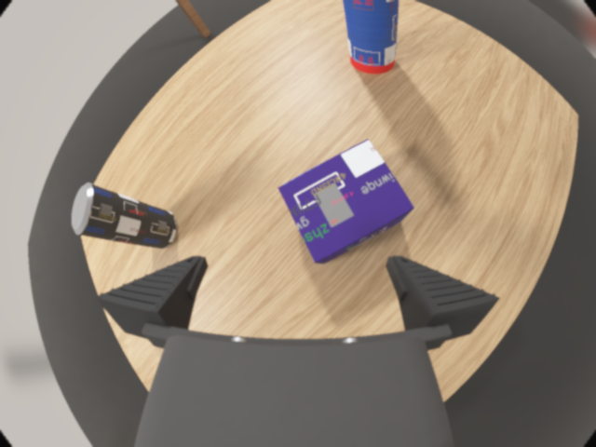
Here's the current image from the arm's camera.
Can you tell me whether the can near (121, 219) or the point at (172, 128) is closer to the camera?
the can near (121, 219)

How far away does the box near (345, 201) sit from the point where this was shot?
16.7 centimetres

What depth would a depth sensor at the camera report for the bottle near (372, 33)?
17.9 centimetres

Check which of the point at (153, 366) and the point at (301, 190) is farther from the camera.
the point at (153, 366)

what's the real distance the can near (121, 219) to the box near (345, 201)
21.5 centimetres

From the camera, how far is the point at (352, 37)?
20.0 centimetres

